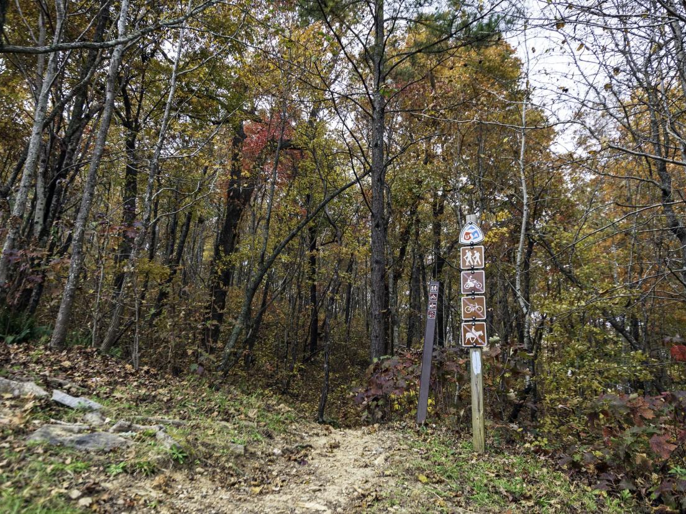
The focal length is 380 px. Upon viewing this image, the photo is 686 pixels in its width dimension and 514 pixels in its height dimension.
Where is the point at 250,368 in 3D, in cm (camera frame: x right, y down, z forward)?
(-339, 407, 1374)

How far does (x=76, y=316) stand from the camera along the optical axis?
9473 mm

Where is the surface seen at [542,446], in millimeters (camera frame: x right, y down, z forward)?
(3197, 3046, 5995)

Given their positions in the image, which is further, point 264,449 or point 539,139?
point 539,139

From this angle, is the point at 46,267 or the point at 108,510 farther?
the point at 46,267

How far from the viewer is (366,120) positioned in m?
12.4

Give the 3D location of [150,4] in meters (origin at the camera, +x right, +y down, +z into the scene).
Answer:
(-4.21, -5.55, 8.26)

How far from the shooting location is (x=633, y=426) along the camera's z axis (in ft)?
15.9

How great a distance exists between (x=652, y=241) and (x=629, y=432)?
4705mm

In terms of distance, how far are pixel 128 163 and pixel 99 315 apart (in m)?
5.06

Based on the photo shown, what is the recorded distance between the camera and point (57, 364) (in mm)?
5332

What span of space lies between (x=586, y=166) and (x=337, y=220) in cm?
1099

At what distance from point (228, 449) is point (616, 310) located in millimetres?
8824

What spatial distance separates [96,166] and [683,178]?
9679 mm

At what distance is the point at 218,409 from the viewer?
5598 mm

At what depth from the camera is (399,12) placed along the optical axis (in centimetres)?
764

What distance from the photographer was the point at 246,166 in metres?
13.1

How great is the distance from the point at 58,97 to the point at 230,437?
29.9 feet

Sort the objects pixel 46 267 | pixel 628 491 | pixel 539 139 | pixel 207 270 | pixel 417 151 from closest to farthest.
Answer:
pixel 628 491
pixel 46 267
pixel 539 139
pixel 417 151
pixel 207 270

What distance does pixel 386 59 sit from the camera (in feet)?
25.7

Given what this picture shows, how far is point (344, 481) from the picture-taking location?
4066 millimetres

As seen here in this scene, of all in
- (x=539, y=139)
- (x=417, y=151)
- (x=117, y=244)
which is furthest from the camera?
(x=417, y=151)
